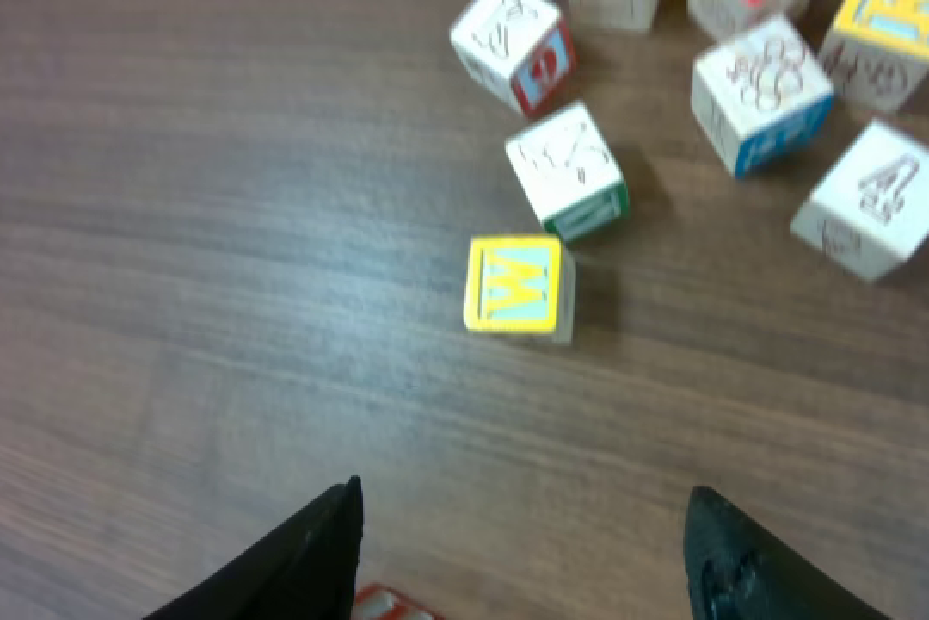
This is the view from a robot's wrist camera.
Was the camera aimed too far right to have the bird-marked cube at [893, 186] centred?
no
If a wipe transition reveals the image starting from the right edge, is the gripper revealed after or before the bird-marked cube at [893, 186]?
after
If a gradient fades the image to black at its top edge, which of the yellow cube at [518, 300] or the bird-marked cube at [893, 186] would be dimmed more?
the bird-marked cube
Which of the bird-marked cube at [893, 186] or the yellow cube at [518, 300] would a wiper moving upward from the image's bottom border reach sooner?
the yellow cube
